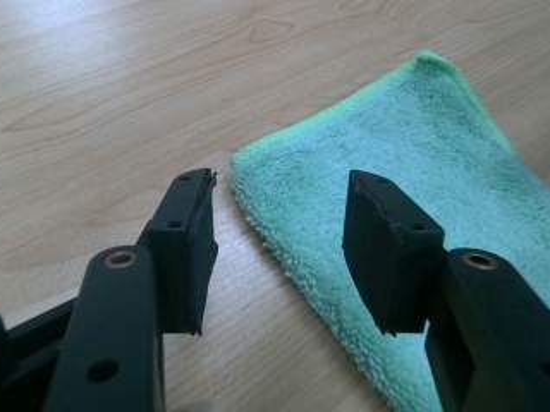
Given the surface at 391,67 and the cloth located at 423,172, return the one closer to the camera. The cloth located at 423,172
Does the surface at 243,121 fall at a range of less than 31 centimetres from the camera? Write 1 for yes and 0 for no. 1
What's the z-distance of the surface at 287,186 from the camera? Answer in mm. 152 millimetres
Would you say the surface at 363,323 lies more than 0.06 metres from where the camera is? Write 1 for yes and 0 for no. 1
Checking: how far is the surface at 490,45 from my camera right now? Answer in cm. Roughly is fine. 25 centimetres
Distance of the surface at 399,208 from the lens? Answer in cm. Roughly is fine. 8 centimetres
